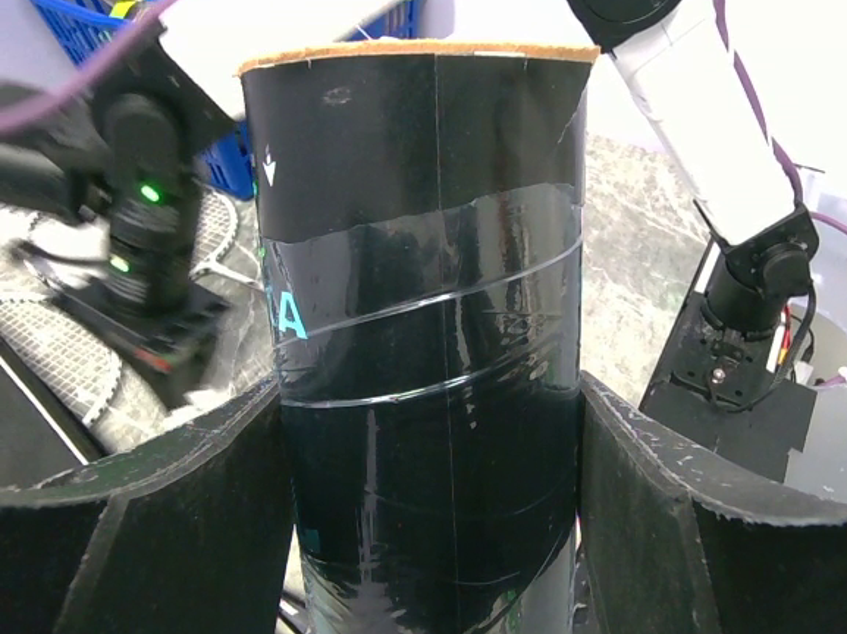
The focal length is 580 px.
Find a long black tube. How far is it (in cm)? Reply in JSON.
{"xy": [422, 163], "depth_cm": 8.6}
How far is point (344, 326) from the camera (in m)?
0.09
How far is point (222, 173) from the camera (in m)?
0.64
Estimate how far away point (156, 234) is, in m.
0.34
